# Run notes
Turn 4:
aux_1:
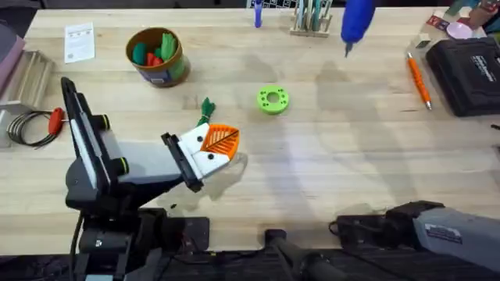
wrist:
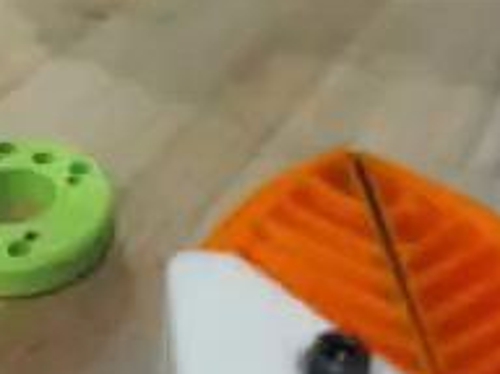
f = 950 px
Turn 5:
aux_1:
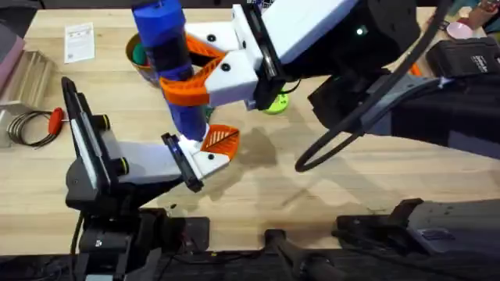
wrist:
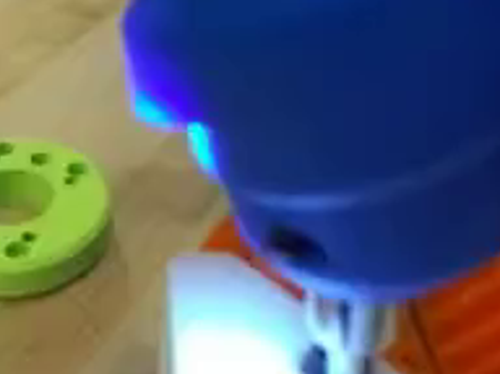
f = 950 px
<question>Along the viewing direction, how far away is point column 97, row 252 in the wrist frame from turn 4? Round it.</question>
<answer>around 40 cm</answer>
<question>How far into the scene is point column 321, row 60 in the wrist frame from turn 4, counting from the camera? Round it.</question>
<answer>around 55 cm</answer>
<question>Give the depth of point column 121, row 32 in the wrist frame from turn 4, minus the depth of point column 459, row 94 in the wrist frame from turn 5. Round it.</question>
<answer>45 cm</answer>
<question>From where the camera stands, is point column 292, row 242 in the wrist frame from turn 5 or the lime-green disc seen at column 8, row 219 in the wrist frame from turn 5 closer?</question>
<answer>point column 292, row 242 in the wrist frame from turn 5</answer>
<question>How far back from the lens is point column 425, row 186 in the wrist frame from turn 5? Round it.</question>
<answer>around 12 cm</answer>
